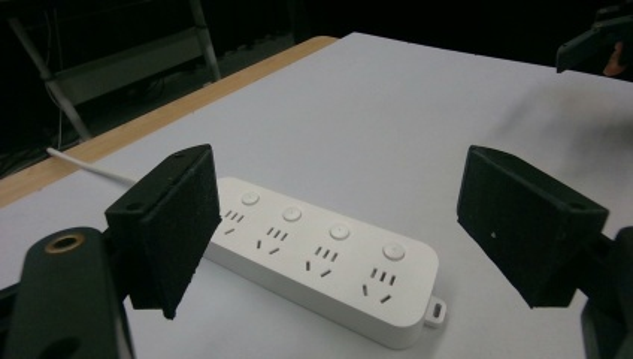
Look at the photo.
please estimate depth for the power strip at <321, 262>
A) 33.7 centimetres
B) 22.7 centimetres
B) 22.7 centimetres
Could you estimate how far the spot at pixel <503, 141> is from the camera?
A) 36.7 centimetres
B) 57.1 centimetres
A) 36.7 centimetres
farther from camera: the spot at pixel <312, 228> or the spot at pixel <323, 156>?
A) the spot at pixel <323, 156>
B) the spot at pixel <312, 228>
A) the spot at pixel <323, 156>
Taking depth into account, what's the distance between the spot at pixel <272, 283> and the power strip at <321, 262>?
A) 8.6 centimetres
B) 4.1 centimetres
B) 4.1 centimetres
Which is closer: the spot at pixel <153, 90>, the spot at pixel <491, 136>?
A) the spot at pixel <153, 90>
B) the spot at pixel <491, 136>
B) the spot at pixel <491, 136>
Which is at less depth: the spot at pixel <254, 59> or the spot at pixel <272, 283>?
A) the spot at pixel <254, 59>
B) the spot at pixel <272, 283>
B) the spot at pixel <272, 283>
